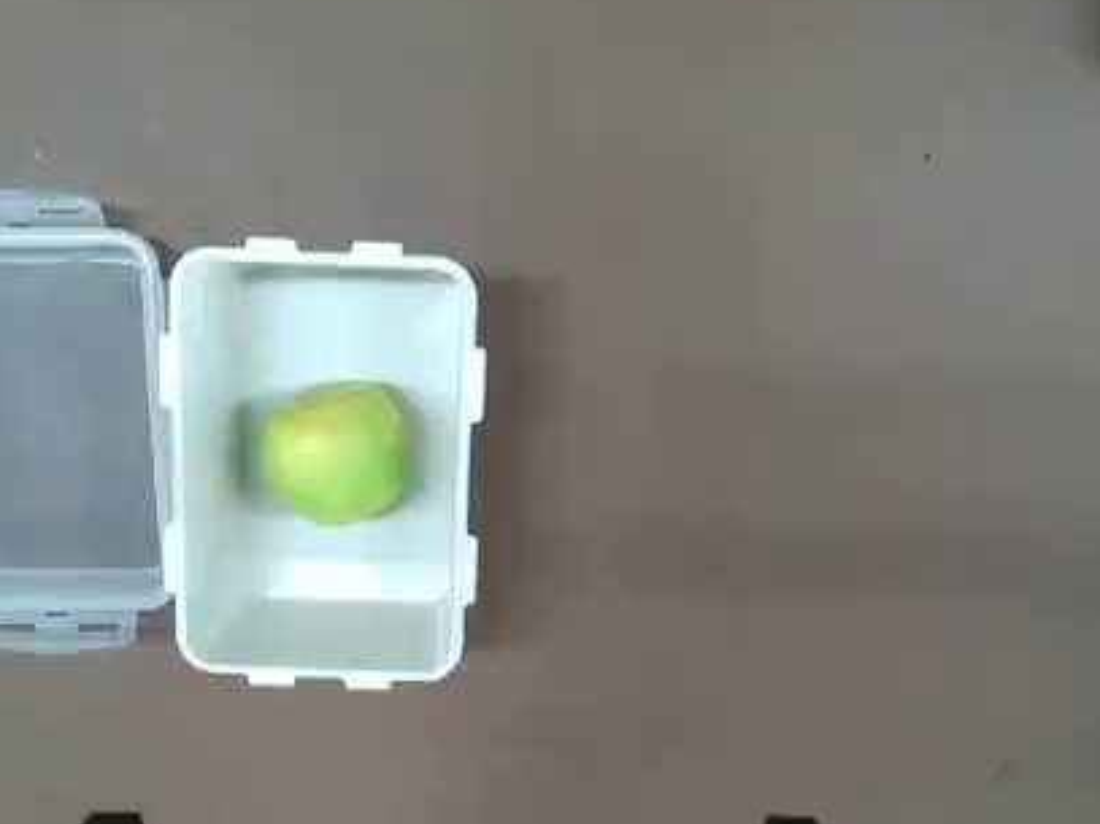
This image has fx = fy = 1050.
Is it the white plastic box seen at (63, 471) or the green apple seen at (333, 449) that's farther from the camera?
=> the white plastic box
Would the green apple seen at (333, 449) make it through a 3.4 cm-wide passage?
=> no
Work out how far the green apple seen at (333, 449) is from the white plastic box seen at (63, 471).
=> 20.8 cm
